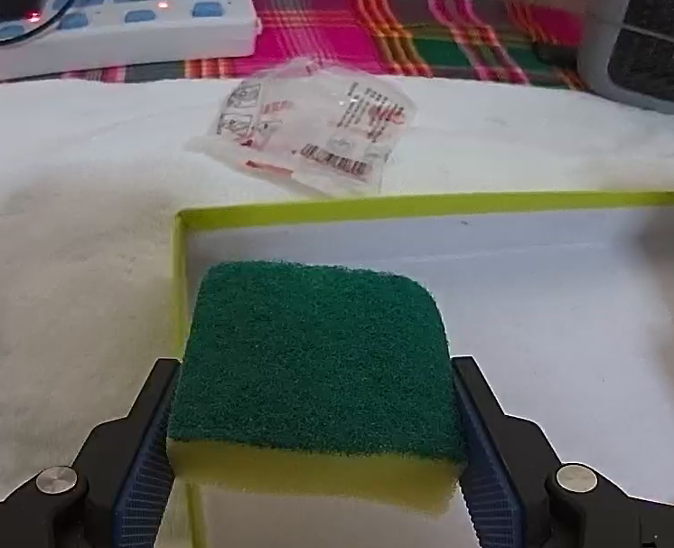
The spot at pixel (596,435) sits 0.184 meters from the camera.
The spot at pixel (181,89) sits 0.271 meters from the camera.
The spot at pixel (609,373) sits 0.202 meters from the camera.
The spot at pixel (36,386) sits 0.163 meters from the camera.
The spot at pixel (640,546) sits 0.063 meters from the camera.
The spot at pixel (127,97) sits 0.262 meters from the camera.
